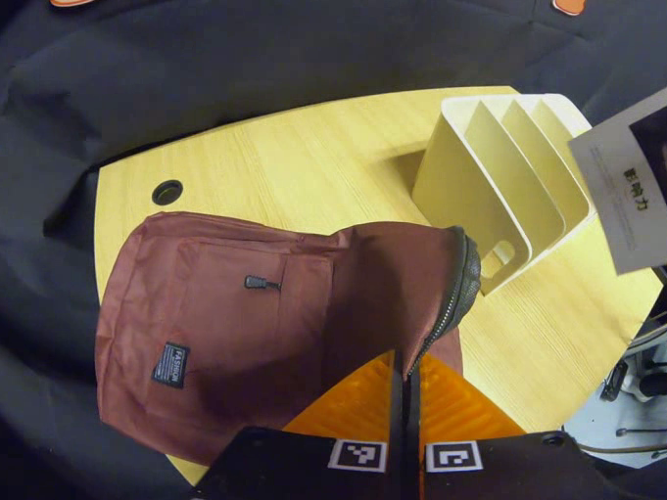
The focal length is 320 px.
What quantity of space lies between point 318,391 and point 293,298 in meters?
0.11

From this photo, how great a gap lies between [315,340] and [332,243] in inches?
4.81

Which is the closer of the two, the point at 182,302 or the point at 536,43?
the point at 182,302

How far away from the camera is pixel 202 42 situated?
321mm

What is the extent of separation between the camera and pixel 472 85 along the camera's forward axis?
0.69 meters

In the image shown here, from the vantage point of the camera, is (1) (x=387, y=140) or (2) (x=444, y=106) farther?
(1) (x=387, y=140)

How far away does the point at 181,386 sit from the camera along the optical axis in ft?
0.86

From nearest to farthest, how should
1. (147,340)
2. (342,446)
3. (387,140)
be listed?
1. (342,446)
2. (147,340)
3. (387,140)

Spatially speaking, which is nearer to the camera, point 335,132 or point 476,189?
point 476,189

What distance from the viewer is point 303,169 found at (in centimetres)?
51.7

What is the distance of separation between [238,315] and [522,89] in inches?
42.25

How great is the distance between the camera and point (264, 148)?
21.20 inches

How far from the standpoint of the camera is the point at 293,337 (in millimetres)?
312

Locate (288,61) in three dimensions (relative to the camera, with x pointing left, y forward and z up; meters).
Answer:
(0.092, 0.424, 0.343)

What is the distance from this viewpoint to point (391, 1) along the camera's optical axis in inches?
13.13

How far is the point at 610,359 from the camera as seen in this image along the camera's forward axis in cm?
34.1

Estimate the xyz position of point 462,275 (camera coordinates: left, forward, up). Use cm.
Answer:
(-6.3, 14.4, -1.5)

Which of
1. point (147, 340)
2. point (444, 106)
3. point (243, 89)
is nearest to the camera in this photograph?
point (147, 340)

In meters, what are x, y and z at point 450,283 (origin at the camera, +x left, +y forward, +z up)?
(-0.057, 0.146, -0.019)

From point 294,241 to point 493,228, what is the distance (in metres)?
0.24

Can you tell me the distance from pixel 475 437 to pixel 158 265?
13.25 inches

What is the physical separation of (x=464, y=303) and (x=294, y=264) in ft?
0.76

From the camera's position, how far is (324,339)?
0.31 m
